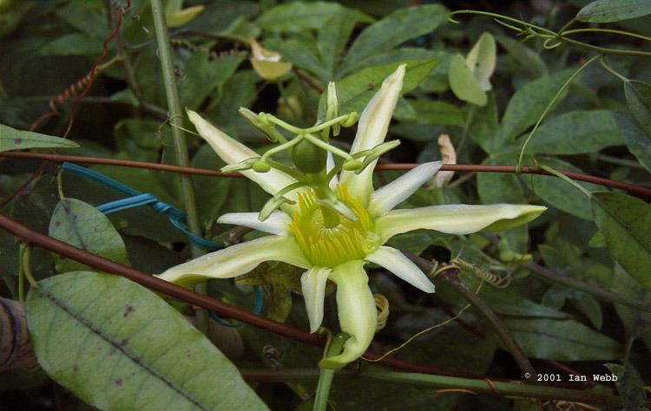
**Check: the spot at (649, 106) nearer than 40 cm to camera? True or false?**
True.

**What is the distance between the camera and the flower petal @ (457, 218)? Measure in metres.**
Maybe 0.197 m.

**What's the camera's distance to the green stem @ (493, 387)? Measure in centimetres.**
Looks like 21.1 cm.

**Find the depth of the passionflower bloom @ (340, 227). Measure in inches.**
The depth is 8.1 in.

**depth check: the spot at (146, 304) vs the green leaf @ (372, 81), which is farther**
The green leaf @ (372, 81) is further away.

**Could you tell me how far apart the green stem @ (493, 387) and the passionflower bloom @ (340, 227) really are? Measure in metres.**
Estimated: 0.046 m.

